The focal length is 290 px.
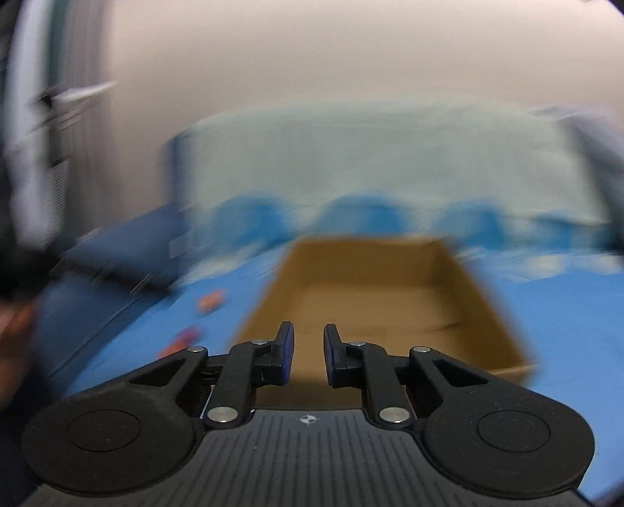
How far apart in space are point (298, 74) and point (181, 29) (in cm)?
51.9

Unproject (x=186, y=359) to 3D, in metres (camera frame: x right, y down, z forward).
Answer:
(-0.039, 0.031, 0.083)

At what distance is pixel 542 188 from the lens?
0.63m

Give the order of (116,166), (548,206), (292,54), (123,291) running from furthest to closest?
(116,166) > (292,54) > (548,206) > (123,291)

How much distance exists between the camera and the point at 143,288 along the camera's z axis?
57.9 cm

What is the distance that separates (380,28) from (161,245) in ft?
3.04

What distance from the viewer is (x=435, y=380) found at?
6.9 centimetres

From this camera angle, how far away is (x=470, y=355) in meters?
0.34

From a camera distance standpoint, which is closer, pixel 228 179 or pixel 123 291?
pixel 123 291

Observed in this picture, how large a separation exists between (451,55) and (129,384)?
1.06m

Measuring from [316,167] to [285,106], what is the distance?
0.631 ft

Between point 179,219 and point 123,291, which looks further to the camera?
point 179,219

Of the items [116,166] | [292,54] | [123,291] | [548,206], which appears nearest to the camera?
[123,291]

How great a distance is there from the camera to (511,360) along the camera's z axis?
0.24 metres

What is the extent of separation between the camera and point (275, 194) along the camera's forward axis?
0.75 metres

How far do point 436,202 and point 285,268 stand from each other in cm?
47.9

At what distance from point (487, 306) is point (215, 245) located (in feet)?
2.27

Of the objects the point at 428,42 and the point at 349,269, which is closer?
the point at 349,269

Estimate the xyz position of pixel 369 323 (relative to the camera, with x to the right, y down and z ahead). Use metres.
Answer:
(0.095, 0.098, 0.449)

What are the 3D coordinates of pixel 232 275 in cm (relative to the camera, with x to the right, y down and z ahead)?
(-19.2, 3.5, 71.3)

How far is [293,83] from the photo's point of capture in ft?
2.61

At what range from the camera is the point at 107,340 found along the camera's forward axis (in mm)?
450

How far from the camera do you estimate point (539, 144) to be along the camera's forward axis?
610mm
